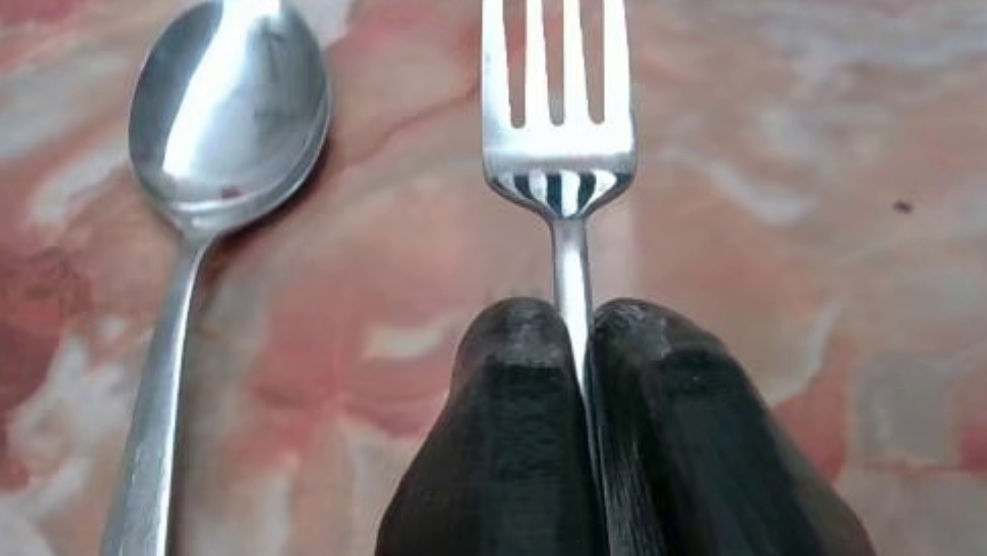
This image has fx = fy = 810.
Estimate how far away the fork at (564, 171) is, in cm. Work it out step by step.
Actual size ≈ 2.1 cm
Edges: (485, 174), (634, 170)
Size in pixels = √((634 - 485)² + (174 - 170)²) = 149 px
Distance = focal length × actual size / size in pixels = 810 × 2.1 / 149 = 11.4 cm
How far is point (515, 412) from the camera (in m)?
0.069
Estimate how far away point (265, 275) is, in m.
0.157
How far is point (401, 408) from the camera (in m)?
0.141
